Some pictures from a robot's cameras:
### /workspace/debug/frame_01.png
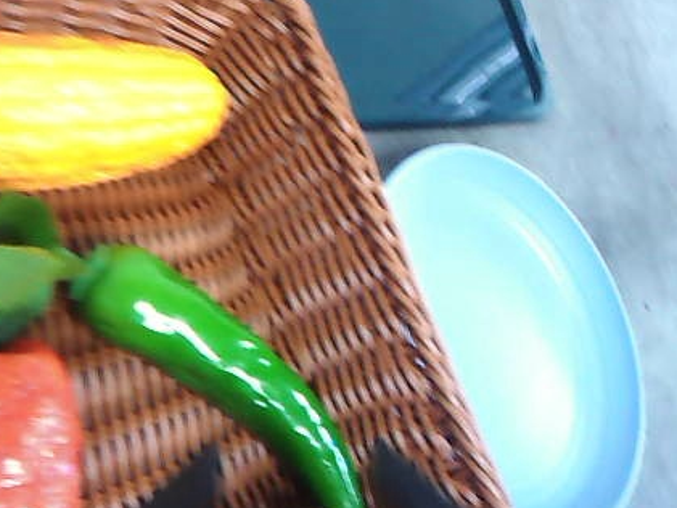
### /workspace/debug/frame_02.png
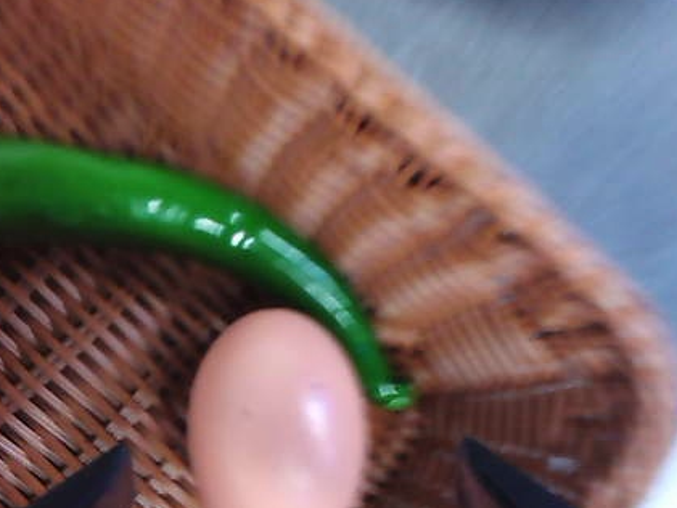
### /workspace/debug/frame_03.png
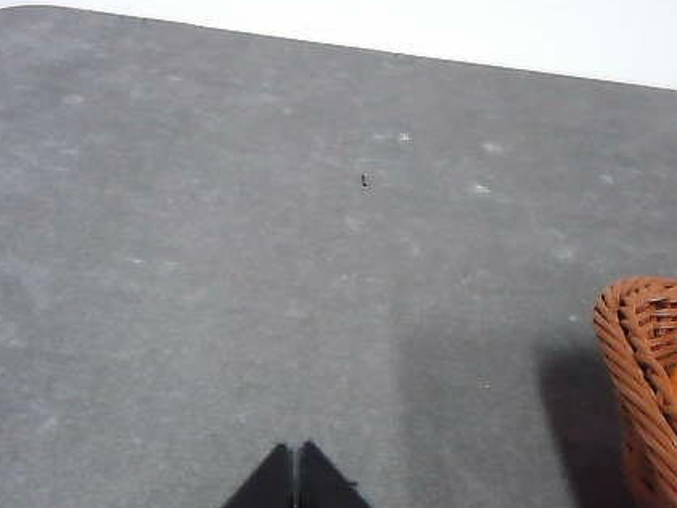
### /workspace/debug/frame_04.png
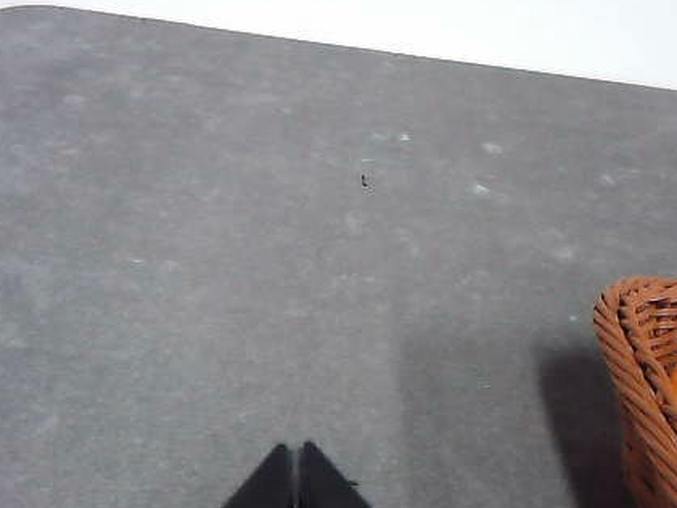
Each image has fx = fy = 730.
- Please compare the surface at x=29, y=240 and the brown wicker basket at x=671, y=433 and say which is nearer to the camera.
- the brown wicker basket at x=671, y=433
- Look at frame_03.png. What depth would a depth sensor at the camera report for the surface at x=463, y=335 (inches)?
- 14.1 inches
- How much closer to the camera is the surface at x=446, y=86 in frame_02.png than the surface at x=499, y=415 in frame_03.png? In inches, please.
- 2.6 inches
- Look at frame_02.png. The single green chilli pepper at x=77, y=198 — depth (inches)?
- 6.9 inches
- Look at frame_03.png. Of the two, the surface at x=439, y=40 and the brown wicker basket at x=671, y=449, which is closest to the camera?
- the brown wicker basket at x=671, y=449
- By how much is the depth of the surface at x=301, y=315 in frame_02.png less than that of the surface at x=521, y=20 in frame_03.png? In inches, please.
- 21.1 inches
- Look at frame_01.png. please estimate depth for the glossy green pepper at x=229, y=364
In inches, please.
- 9.3 inches
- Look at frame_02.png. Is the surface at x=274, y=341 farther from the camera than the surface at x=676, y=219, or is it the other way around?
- the surface at x=676, y=219
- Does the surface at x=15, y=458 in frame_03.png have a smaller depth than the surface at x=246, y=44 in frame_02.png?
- no
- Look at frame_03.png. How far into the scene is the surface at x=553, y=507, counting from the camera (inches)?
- 10.8 inches
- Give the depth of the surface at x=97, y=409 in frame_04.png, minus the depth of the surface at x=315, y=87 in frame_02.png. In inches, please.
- 4.1 inches
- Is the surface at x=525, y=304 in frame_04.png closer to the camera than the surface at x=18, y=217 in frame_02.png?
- no
